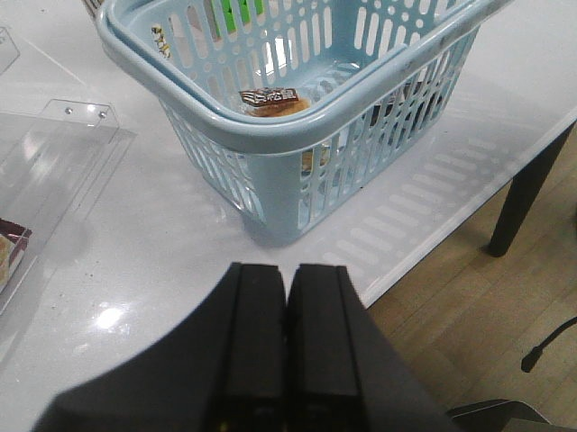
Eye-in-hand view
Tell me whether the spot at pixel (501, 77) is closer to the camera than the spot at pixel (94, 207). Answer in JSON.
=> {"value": false}
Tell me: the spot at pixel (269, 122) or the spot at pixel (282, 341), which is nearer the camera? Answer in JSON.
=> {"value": "spot at pixel (282, 341)"}
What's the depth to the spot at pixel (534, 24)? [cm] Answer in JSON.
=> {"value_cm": 60.1}
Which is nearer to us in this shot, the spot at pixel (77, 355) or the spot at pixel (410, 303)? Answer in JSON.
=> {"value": "spot at pixel (77, 355)"}
